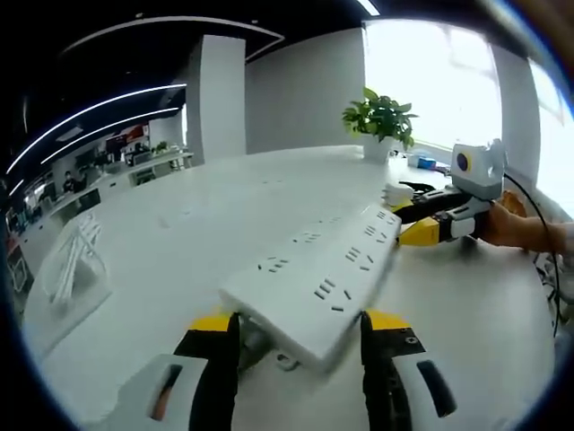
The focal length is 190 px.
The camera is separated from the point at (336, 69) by 1.85 meters.
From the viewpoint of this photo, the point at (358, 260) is 0.14 meters away.
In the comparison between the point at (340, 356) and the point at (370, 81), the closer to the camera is the point at (340, 356).
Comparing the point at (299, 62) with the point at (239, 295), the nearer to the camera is the point at (239, 295).
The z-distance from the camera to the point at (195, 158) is 2.51 meters.
